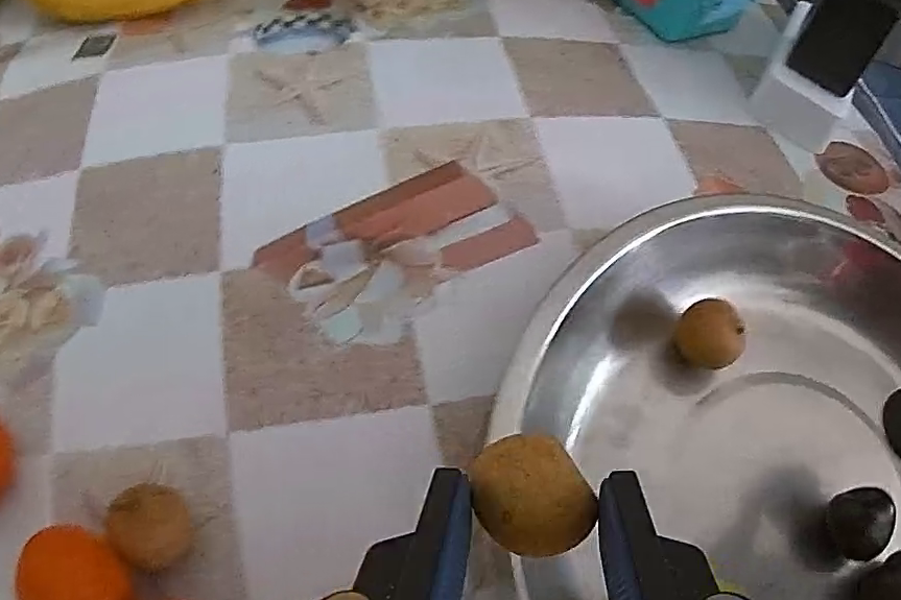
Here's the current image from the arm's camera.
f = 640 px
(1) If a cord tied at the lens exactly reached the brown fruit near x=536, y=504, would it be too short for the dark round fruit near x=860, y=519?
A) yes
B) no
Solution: A) yes
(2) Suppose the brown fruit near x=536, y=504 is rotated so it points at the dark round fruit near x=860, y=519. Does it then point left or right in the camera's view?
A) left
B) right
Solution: B) right
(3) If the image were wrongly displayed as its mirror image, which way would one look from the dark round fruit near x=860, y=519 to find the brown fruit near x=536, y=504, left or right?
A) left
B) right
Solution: B) right
